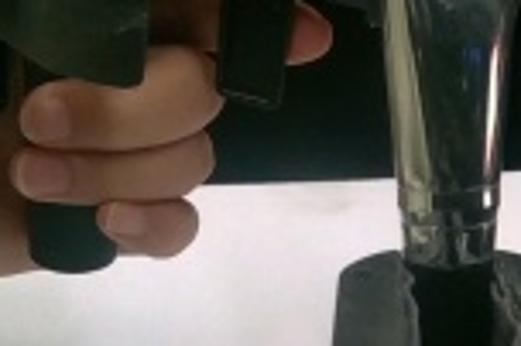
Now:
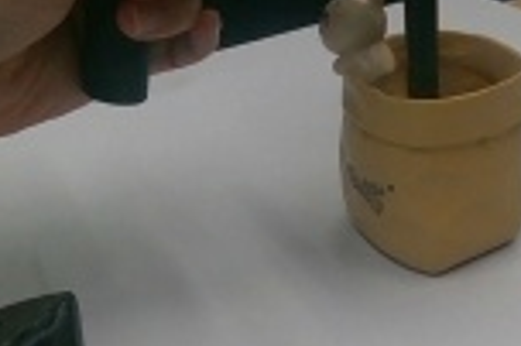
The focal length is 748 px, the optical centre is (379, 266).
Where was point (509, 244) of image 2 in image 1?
out of view
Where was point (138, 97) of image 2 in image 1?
moved
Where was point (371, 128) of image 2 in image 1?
out of view
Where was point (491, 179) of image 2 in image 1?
out of view
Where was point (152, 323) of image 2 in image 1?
out of view
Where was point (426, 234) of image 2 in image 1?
out of view
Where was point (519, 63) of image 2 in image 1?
out of view
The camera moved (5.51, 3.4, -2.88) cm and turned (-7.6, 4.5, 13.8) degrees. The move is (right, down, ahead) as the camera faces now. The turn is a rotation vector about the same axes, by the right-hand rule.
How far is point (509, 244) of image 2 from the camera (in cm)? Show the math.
Same point in image 1: out of view, so can't triangulate
Depth ≈ 32.3 cm
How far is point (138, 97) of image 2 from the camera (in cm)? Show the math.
Same point in image 1: it moved, so can't triangulate
Depth ≈ 28.7 cm
